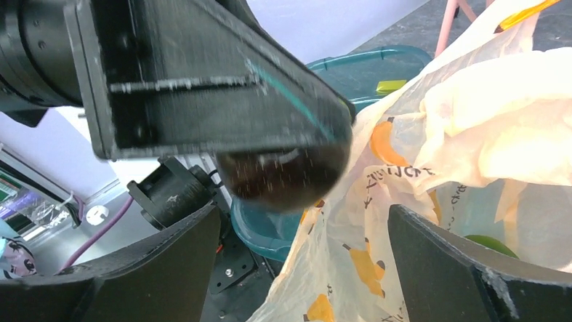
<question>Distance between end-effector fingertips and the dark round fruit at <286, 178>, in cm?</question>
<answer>About 2.5 centimeters straight-line.</answer>
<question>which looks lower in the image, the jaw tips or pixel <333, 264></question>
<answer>Pixel <333, 264> is lower in the image.</answer>
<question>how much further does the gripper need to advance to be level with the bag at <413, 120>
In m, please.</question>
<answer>Approximately 0.092 meters.</answer>
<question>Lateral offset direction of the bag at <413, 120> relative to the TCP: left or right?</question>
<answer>It's right for the bag at <413, 120>.</answer>
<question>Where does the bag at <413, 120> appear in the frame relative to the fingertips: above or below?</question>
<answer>In the frame, the bag at <413, 120> is above the fingertips.</answer>
